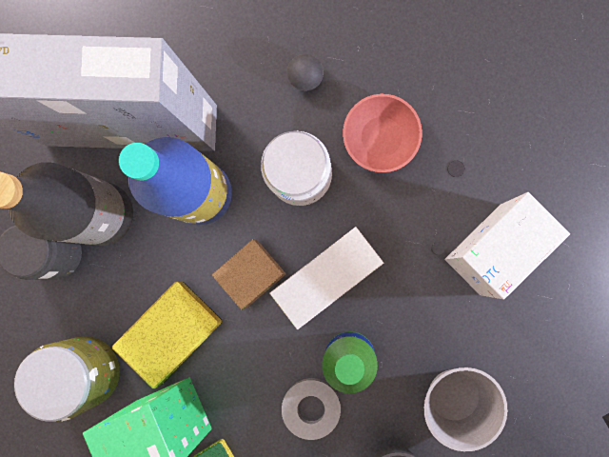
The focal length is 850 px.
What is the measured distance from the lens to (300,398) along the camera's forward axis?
0.984m

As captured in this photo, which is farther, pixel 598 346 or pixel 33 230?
pixel 598 346

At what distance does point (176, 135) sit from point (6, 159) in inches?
10.04

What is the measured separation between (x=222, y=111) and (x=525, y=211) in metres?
0.388

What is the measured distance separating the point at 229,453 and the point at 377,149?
1.295 feet

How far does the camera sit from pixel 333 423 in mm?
981

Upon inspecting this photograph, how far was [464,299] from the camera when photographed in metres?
0.999

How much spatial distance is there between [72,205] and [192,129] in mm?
144

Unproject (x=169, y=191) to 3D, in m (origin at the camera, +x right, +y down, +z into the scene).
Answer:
(-0.125, -0.034, 0.799)

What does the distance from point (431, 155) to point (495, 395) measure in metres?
0.288

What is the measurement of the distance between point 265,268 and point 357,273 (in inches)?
4.31

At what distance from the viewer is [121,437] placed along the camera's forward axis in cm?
80.7

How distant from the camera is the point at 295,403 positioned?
985mm

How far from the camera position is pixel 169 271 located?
1019mm

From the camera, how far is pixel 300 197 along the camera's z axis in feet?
3.046

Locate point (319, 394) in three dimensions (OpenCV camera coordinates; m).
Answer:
(0.017, 0.192, 0.984)

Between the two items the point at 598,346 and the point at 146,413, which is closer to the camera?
the point at 146,413

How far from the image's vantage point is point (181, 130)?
2.885 ft

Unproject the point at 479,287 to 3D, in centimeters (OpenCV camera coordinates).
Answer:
(19.3, 6.5, 93.4)

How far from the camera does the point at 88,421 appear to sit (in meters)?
1.016
